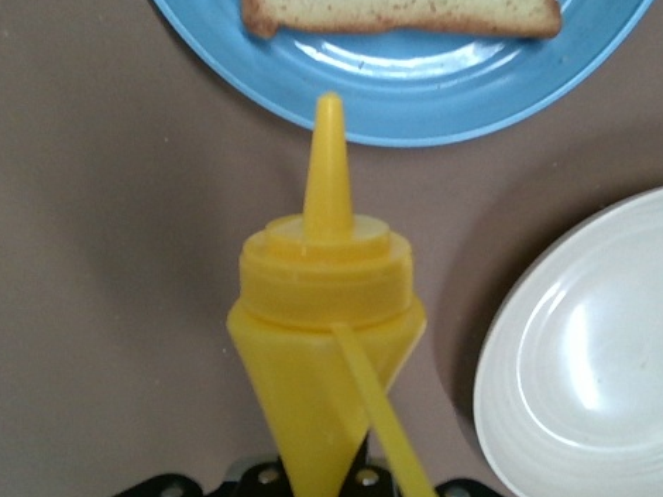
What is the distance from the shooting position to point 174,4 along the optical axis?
0.599ft

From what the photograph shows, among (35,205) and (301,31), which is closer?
(301,31)

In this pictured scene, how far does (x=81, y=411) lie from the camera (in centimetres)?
27.6

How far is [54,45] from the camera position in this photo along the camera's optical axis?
211 millimetres

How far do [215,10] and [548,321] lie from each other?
0.200 meters

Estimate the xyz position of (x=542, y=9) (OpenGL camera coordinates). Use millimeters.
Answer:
(77, 87, -191)

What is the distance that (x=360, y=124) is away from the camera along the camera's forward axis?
0.204 meters

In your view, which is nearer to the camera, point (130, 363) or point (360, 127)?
point (360, 127)

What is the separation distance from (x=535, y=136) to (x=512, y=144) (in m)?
0.010

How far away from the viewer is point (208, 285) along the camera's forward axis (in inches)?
9.97

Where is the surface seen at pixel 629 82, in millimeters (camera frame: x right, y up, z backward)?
(128, 71, -223)

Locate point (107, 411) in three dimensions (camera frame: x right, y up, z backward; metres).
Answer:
(-0.109, -0.080, -0.277)

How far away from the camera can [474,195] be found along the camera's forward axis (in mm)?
239

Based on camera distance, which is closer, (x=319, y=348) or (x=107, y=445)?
(x=319, y=348)

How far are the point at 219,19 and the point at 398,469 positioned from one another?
163 mm

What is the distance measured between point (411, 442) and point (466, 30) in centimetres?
20.9

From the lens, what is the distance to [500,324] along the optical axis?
0.232m

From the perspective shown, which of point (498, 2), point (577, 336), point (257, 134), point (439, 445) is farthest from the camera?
point (439, 445)

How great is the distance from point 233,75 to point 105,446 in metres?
0.203

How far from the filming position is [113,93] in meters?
0.219

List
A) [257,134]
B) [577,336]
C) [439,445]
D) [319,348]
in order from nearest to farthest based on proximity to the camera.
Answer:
[319,348]
[257,134]
[577,336]
[439,445]

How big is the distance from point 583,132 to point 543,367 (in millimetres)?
120

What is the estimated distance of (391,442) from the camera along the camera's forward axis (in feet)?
0.330
